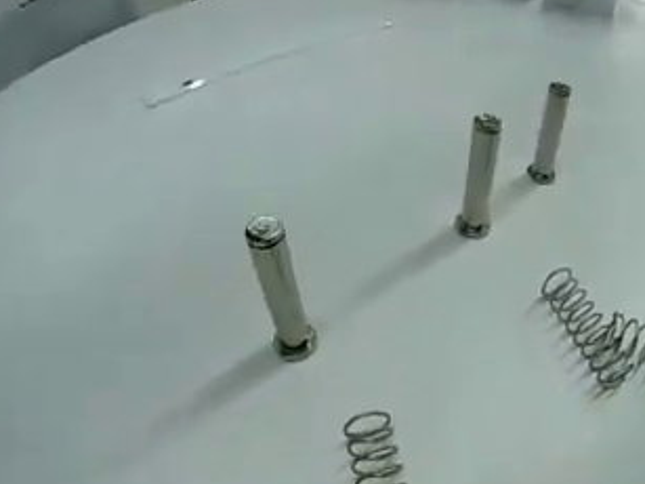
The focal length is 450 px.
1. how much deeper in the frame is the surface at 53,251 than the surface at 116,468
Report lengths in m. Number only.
0.106
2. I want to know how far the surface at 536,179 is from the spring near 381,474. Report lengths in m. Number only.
0.184
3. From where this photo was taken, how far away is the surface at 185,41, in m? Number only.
0.570
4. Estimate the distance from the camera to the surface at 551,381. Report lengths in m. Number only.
0.141
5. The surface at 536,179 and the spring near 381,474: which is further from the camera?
surface at 536,179
